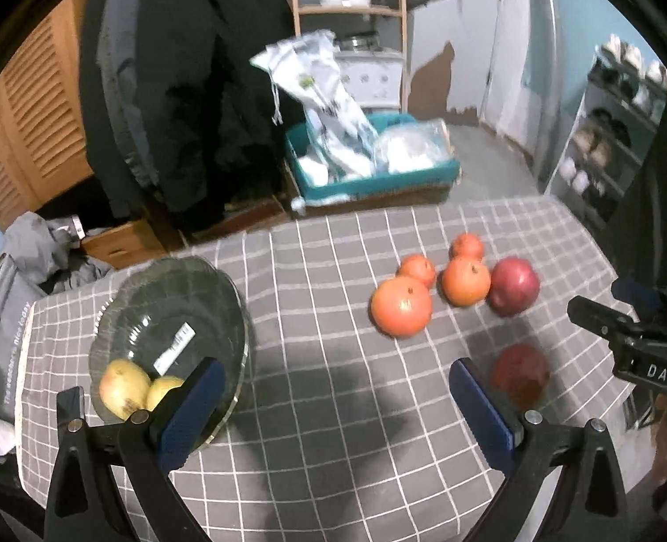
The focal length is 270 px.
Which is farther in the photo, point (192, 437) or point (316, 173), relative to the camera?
point (316, 173)

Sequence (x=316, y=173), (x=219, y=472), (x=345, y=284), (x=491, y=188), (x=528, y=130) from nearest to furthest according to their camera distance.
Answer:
(x=219, y=472)
(x=345, y=284)
(x=316, y=173)
(x=491, y=188)
(x=528, y=130)

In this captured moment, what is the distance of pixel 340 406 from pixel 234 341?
5.18 inches

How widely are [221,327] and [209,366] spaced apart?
228 mm

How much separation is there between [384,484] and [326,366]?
0.134 m

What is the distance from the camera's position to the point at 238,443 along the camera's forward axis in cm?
22.0

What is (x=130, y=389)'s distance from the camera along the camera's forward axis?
0.207m

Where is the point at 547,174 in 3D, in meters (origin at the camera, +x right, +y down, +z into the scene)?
(1.209, -0.562, 1.109)

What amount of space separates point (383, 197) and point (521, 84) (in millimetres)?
1562

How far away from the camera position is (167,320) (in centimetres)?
30.8

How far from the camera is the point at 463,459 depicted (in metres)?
0.196

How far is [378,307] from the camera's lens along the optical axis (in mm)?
271

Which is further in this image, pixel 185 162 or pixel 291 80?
pixel 185 162

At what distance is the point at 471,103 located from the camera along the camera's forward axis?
1423 mm

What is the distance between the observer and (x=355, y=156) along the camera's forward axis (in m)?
0.540

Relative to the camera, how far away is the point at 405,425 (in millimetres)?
229

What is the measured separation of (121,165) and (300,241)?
0.477 m

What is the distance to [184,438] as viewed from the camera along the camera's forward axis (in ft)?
0.209

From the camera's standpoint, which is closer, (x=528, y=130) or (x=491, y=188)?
(x=491, y=188)

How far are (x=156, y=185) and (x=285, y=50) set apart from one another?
1.274 feet

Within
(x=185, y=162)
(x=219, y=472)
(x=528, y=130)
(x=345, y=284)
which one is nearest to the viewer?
(x=219, y=472)

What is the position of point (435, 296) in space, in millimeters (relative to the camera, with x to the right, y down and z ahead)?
(128, 32, 325)

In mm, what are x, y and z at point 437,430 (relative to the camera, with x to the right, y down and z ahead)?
(105, 159, 224)
